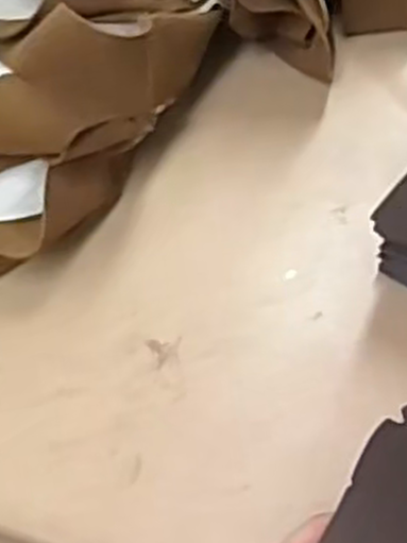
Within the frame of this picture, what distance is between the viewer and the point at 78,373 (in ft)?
1.948

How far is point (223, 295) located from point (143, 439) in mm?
123

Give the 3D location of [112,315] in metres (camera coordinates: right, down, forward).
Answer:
(-0.065, 0.032, 0.615)

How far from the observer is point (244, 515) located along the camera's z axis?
0.523 meters

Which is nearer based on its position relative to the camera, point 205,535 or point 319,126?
point 205,535

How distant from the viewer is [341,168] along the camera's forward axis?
0.684 m

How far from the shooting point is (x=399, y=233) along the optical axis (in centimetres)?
55.8

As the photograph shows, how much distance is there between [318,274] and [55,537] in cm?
26.1

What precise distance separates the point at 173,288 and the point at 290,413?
13.3 cm

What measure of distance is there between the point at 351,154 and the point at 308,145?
1.41 inches

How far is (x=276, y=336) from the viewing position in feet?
1.947

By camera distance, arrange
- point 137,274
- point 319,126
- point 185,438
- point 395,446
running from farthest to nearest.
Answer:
point 319,126 > point 137,274 > point 185,438 > point 395,446

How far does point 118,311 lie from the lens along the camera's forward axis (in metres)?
0.616

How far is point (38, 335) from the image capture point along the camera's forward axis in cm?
61.3

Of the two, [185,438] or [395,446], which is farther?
[185,438]

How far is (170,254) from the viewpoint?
0.642m

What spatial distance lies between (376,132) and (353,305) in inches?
6.78

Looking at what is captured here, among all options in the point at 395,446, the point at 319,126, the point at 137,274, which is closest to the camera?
the point at 395,446

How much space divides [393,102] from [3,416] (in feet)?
1.325

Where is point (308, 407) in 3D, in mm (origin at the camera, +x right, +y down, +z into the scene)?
(70, 91, 556)

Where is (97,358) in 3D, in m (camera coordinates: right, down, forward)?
(-0.074, 0.062, 0.599)

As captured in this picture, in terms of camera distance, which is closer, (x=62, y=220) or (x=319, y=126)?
(x=62, y=220)

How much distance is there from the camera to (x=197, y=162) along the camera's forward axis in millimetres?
694
